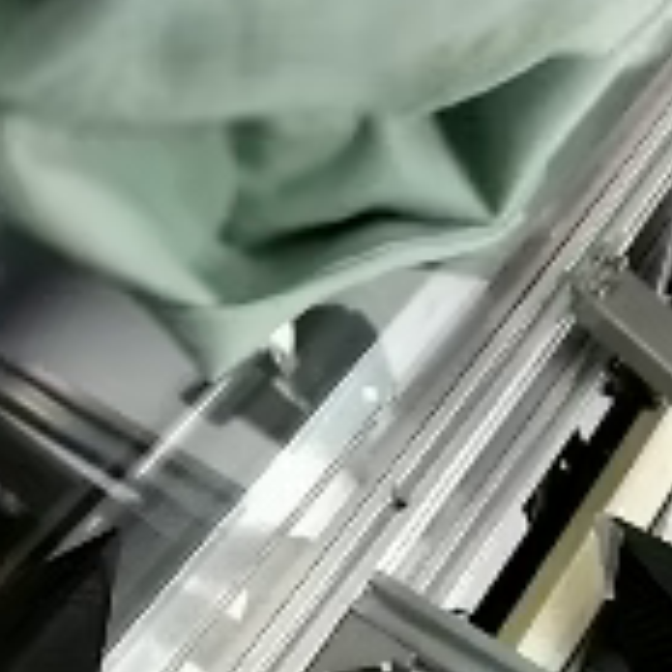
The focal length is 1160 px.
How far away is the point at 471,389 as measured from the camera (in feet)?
1.571

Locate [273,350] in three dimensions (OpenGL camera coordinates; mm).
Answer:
(-17, -4, -307)

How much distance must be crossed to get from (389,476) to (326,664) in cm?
7.9

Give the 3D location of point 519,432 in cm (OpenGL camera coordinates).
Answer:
(9.4, -4.9, -59.1)

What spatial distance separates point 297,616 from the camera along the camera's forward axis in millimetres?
414

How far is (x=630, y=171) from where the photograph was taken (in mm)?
542

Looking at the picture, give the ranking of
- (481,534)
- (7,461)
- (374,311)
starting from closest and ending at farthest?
(7,461), (374,311), (481,534)

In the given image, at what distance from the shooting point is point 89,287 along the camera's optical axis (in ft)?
0.731

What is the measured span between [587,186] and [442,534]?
0.172 meters

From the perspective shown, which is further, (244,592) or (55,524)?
(244,592)

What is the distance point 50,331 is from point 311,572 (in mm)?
225

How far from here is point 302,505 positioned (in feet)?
1.259

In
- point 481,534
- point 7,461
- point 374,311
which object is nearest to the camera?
point 7,461

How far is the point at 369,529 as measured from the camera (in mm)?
440

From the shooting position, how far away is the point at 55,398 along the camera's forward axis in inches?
9.09

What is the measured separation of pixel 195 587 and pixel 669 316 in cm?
25.7

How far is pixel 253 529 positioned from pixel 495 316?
0.175 m

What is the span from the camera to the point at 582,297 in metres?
0.501

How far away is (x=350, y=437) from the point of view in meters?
0.390

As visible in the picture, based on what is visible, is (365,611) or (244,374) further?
(365,611)

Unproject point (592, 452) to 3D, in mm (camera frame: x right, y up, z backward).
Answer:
(160, -72, -720)

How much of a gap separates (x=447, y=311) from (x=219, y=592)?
13.4 cm
